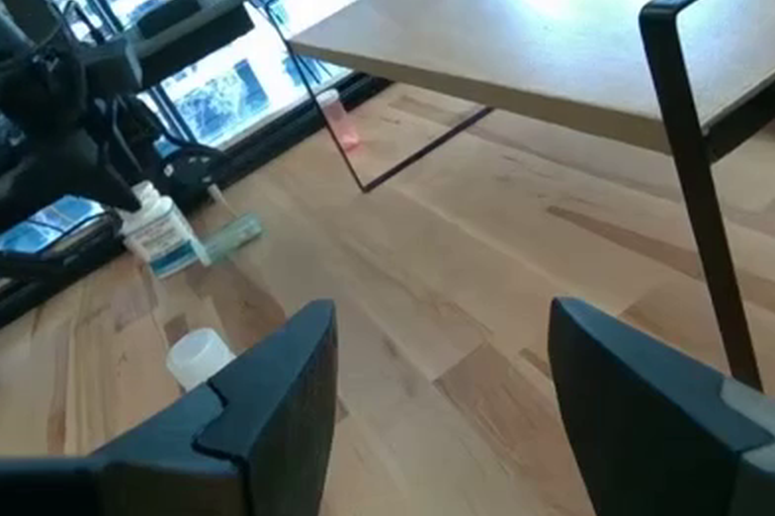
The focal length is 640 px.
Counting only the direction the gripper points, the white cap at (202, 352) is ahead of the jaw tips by 205 mm.
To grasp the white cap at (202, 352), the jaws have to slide left.
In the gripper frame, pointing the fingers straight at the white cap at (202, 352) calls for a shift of 115 mm to the left and 138 mm down.
